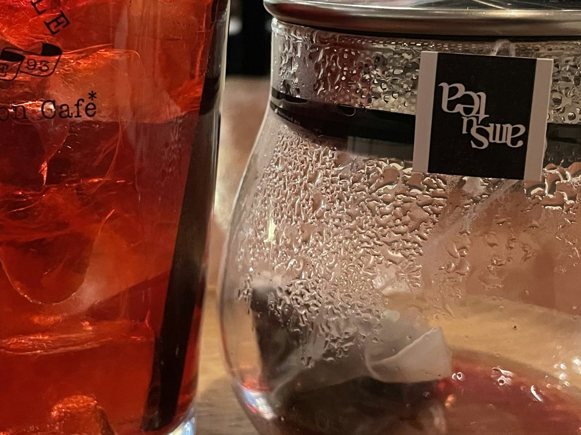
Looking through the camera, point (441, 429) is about 23.0 centimetres away.
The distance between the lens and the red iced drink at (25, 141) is 22.0 centimetres.
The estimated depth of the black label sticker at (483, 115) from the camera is 21.3 centimetres.
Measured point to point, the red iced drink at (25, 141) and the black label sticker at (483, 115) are 8.1 centimetres apart.
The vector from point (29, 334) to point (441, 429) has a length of 7.9 centimetres.
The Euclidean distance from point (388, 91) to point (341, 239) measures 3.0 centimetres.
